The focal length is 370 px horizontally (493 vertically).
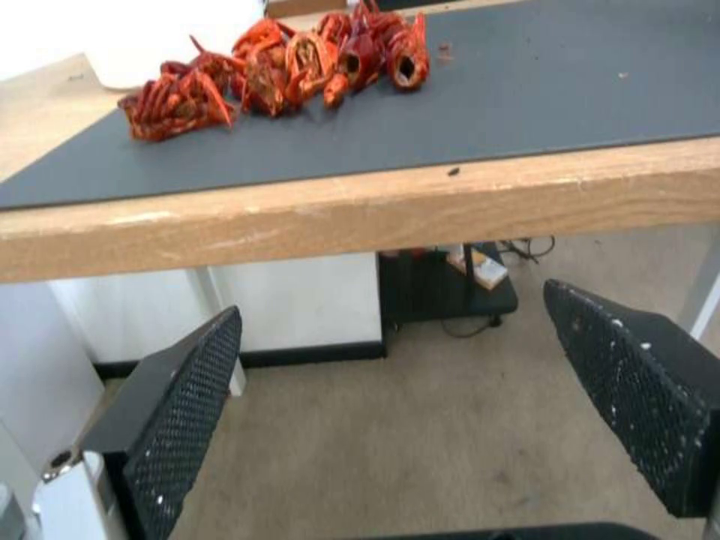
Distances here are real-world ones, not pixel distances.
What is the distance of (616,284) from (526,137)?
4.580 feet

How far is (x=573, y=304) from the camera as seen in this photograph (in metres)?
0.105

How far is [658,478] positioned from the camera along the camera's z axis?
7.8cm

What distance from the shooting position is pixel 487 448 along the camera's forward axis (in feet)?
3.084

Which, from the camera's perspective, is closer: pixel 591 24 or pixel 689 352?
pixel 689 352

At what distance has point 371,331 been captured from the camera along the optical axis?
117.0cm

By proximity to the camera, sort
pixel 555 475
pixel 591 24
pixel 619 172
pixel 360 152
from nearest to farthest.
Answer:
pixel 619 172 < pixel 360 152 < pixel 591 24 < pixel 555 475

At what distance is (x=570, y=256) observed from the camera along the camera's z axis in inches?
56.53

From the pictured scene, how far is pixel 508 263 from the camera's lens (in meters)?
1.434

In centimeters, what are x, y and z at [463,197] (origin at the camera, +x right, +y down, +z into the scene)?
(4.3, -2.7, 16.0)

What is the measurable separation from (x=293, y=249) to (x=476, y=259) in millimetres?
1242

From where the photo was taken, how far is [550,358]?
1120mm

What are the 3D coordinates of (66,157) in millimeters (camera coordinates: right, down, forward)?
(-198, -62, 239)

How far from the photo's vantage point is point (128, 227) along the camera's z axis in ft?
0.564

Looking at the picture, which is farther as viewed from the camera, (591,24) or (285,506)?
(285,506)

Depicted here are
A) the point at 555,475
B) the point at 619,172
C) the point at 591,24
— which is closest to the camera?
the point at 619,172

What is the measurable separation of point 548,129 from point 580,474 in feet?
2.959

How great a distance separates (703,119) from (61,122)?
0.448m

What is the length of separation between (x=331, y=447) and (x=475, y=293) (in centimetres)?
61.1

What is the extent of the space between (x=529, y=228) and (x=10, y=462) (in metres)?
1.273

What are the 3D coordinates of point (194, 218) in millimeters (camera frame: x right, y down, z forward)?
(-78, -21, 168)

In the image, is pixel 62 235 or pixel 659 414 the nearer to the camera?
pixel 659 414

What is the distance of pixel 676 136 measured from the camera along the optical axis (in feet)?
0.550
